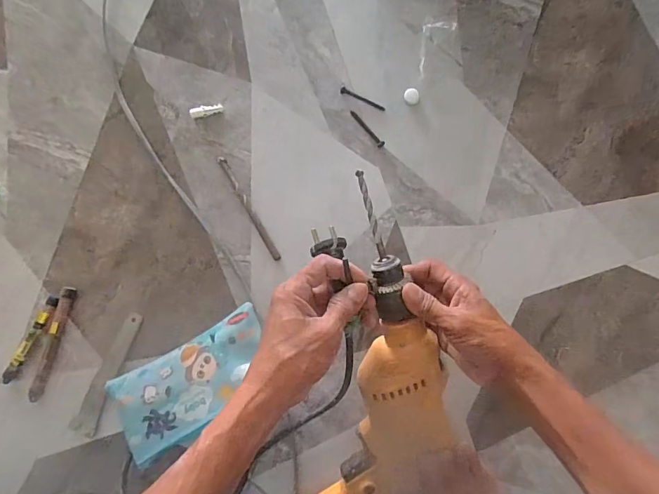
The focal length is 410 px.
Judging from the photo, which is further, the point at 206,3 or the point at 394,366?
the point at 206,3

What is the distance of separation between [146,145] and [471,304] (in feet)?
1.424

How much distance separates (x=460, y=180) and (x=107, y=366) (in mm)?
478

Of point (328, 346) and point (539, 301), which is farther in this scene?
point (539, 301)

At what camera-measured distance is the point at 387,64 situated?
1.671ft

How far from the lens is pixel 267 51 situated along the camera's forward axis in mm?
529

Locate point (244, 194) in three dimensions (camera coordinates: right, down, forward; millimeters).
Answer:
(-101, -65, 512)

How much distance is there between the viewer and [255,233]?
1.665ft

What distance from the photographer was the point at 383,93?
0.506 meters

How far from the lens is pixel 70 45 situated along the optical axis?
565 millimetres

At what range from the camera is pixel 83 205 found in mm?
543

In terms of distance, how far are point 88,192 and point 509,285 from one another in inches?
20.85

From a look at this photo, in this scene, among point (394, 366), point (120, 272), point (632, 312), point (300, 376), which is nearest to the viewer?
point (300, 376)

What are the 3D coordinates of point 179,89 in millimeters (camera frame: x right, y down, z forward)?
(-187, -199, 539)

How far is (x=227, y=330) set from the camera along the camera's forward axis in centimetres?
48.1

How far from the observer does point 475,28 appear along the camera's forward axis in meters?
0.494

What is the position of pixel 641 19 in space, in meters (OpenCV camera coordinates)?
(0.383, -0.280, 0.469)

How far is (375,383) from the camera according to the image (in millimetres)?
391

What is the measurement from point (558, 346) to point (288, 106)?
17.08 inches

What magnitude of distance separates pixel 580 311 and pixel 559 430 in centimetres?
19.5

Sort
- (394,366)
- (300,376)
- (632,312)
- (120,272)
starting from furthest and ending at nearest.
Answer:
(120,272) → (632,312) → (394,366) → (300,376)

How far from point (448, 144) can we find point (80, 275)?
47.9 cm

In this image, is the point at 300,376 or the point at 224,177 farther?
the point at 224,177
